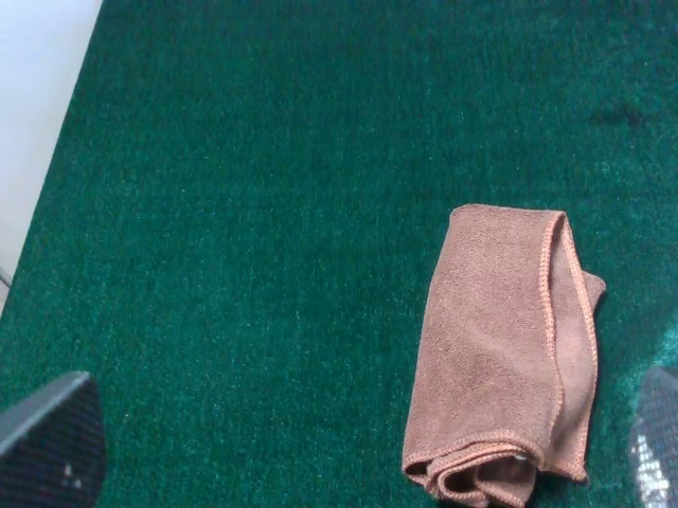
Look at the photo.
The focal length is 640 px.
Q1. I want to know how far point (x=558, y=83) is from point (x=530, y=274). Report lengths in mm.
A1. Approx. 201 millimetres

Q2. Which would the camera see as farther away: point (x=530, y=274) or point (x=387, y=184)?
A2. Point (x=387, y=184)

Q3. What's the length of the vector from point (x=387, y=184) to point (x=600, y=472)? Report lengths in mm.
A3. Approx. 224 millimetres

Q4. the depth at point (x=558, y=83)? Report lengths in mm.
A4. Approx. 500 millimetres

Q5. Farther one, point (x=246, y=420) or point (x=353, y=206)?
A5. Point (x=353, y=206)

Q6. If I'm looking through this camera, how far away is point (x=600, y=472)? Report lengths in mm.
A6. Approx. 347 millimetres

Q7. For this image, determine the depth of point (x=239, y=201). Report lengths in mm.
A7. Approx. 453 millimetres

